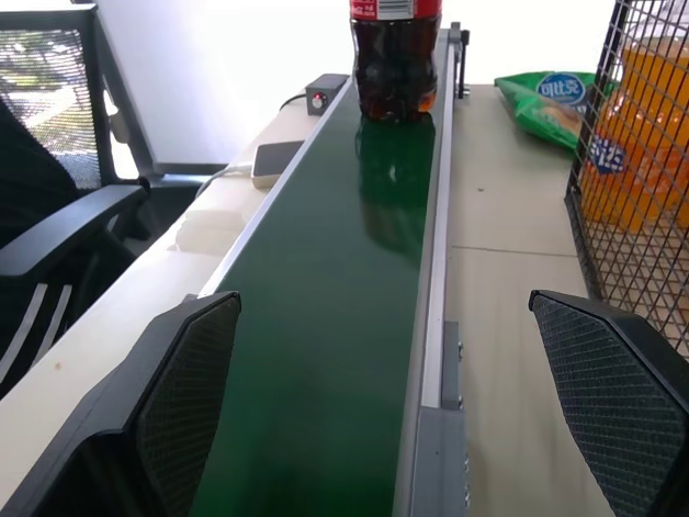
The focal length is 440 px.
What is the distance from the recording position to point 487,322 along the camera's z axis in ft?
0.793

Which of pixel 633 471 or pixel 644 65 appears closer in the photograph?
pixel 633 471

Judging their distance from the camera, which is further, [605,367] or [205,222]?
[205,222]

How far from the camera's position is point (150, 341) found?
0.071m

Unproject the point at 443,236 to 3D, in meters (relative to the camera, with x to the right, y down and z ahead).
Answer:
(0.044, -0.010, 0.193)

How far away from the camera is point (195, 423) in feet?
0.241

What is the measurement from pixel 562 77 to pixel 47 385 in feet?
1.789

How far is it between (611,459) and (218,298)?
8.0cm

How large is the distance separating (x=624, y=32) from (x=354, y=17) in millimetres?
166

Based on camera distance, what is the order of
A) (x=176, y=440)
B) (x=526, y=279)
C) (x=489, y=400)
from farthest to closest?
(x=526, y=279), (x=489, y=400), (x=176, y=440)

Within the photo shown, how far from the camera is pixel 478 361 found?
0.722 ft

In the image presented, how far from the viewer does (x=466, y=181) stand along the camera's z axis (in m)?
0.368

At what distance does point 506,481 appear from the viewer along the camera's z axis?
17.1cm

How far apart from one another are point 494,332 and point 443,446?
5.26 inches

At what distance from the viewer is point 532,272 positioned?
27.4cm

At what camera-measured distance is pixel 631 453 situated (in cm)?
6.7

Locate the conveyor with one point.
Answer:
(325, 360)

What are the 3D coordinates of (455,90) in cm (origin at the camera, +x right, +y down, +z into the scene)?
(13.1, -19.8, 50.8)
